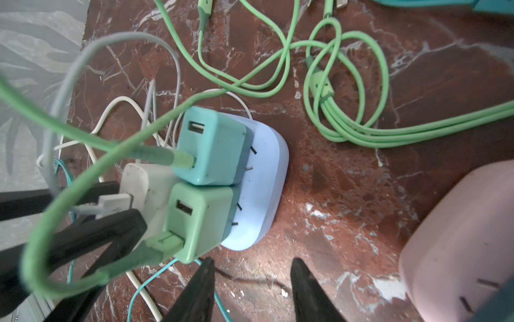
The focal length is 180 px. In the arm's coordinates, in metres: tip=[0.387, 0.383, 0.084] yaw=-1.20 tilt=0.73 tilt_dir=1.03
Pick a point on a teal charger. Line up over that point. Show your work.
Teal charger: pixel (216, 139)
Going straight down, the gripper lands at: (287, 231)
Offset right in the picture ~ -0.017 m
Offset up in the picture ~ 0.062 m
Picture right, in the arm's axes = (cos(yaw), sin(yaw)) = (cos(-1.20), sin(-1.20)) = (0.362, -0.932)
Picture up, in the arm's axes = (-sin(yaw), cos(yaw)) = (0.932, 0.362)
Move = offset right * picture right + offset up * picture up = -0.017 * (0.362, -0.932) + 0.062 * (0.932, 0.362) = (0.052, 0.038) m
Goal = tip + move = (0.387, 0.383) + (0.052, 0.038) = (0.439, 0.421) m
Length of the move = sqrt(0.052**2 + 0.038**2) = 0.064 m
Lined up to begin with (within 0.02 m)? 0.064 >= 0.02, so no
